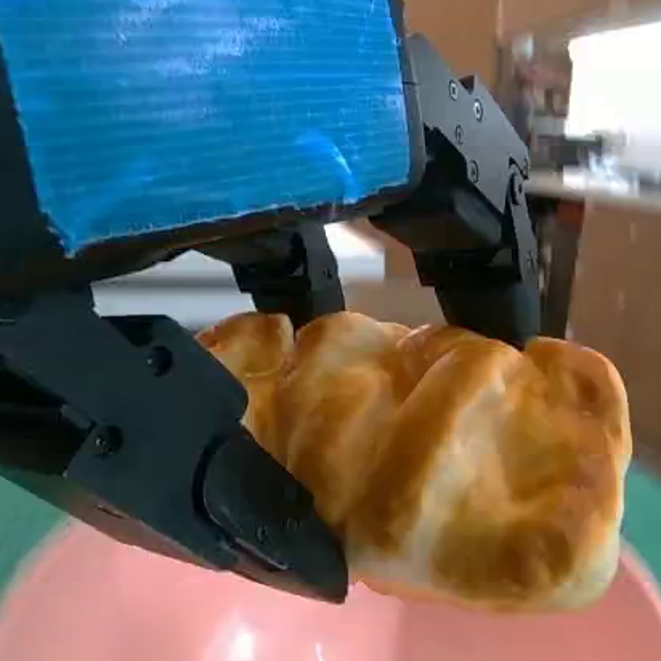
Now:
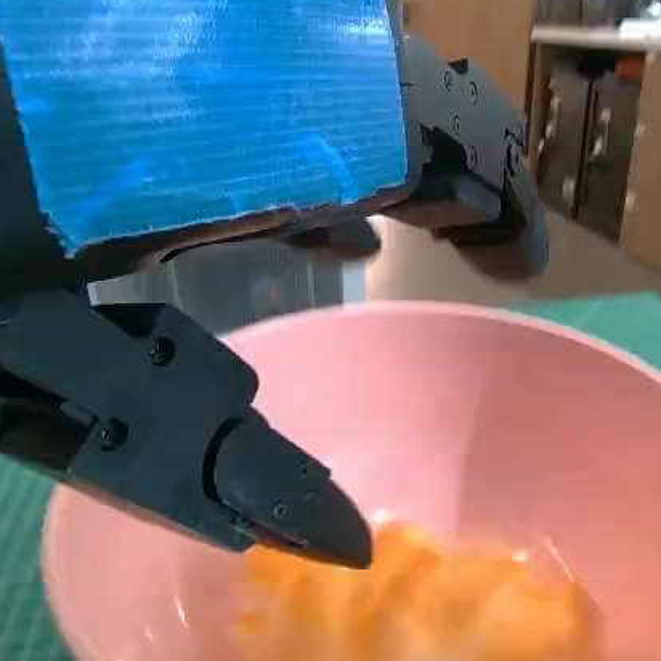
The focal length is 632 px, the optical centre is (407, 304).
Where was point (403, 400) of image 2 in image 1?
hidden
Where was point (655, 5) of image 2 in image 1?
[592, 160]
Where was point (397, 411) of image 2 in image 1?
hidden
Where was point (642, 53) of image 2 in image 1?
[581, 202]
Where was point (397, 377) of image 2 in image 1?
hidden
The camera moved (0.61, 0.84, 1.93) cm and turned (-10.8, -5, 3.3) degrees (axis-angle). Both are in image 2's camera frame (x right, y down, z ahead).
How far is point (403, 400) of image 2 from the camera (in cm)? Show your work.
Match in image 1: hidden, so can't triangulate
Depth by eye ~ 27.8 cm
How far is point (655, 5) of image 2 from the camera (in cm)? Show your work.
Match in image 1: (592, 160)
Lens distortion: small
Without the rotation = (592, 160) rotated by (10.8, 5, -3.3) degrees = (655, 7)
Parallax in y = 7 - 5 = 2 px, too small to triangulate
Depth by eye ~ 273.6 cm
